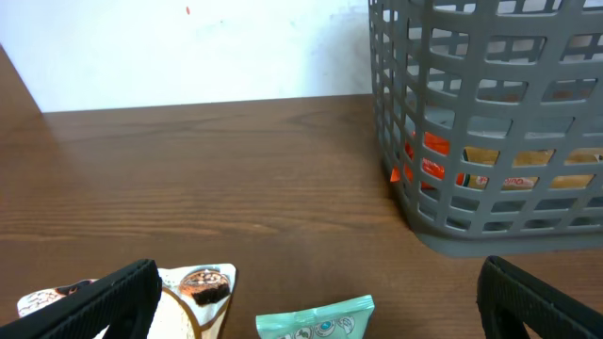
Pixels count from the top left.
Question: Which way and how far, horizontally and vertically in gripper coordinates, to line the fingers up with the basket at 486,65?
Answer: Shift 97 mm to the right and 51 mm up.

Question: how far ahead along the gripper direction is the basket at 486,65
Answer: 98 mm or so.

